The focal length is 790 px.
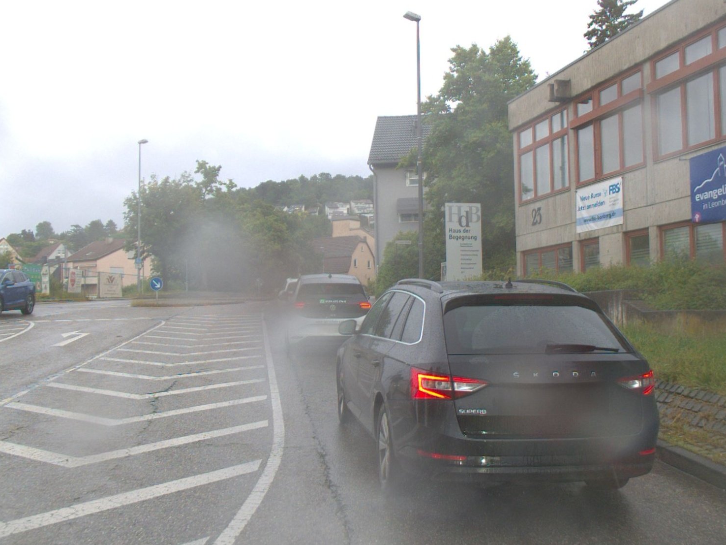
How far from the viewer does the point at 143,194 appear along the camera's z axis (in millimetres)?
56234

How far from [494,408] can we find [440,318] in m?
0.59

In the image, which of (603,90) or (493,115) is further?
(493,115)

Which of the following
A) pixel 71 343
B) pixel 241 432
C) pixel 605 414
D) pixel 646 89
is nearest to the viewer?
pixel 605 414

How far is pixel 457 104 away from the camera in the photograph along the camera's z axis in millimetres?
30630

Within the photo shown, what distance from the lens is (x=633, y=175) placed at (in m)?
20.3

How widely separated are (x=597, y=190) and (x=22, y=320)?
62.4 ft

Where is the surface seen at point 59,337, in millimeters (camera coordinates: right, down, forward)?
(-7480, 1539, 19700)

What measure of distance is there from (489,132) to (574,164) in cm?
615

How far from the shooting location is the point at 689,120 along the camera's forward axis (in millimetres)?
18254

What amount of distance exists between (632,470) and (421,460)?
1.16m

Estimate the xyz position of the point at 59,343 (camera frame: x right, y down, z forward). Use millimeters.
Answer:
(-6824, 1527, 17993)

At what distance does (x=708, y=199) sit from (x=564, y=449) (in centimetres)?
1493

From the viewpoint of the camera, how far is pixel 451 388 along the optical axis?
15.1 ft

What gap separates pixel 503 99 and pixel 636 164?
9.28 meters

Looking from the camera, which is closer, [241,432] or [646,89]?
[241,432]

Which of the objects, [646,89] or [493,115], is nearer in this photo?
[646,89]

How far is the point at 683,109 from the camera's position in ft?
59.9

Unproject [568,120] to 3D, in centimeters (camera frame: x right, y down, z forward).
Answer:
(611, -430, 2348)

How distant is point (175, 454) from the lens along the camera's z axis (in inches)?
273

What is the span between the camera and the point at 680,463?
4329mm

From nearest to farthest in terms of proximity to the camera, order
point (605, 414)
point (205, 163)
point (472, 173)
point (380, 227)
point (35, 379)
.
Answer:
point (605, 414)
point (35, 379)
point (472, 173)
point (380, 227)
point (205, 163)

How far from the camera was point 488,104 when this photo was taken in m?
31.1
